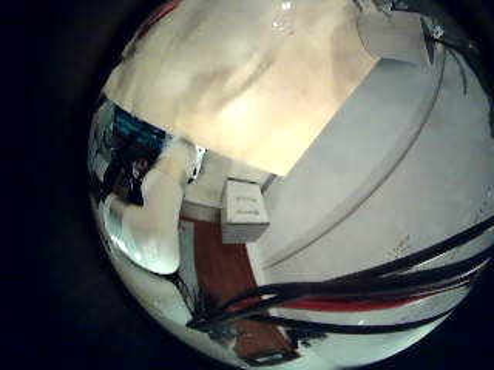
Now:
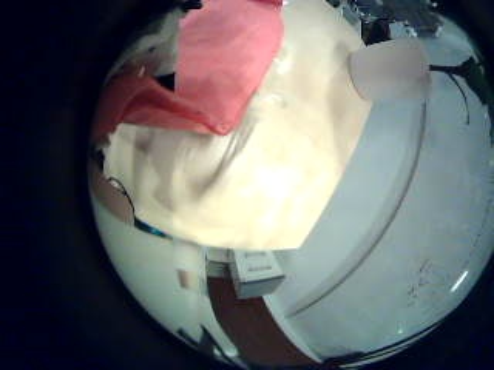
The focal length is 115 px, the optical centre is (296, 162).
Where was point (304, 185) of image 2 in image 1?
[299, 105]
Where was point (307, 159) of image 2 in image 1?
[305, 81]
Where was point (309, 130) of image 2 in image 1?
[310, 57]
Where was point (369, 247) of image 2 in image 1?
[353, 207]
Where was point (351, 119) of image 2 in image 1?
[353, 63]
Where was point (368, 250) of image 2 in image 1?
[350, 210]
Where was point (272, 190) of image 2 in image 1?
[269, 99]
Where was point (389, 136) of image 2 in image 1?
[396, 107]
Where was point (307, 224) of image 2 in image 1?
[297, 151]
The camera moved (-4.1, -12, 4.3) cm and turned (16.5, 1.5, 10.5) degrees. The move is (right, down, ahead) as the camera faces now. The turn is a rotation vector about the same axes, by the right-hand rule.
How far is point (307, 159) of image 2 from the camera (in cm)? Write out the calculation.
Match in image 1: (305, 81)
Lens distortion: too large to triangulate
Estimated depth ≈ 26.3 cm
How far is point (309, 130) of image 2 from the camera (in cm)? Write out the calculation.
Match in image 1: (310, 57)
Lens distortion: too large to triangulate
Estimated depth ≈ 24.4 cm
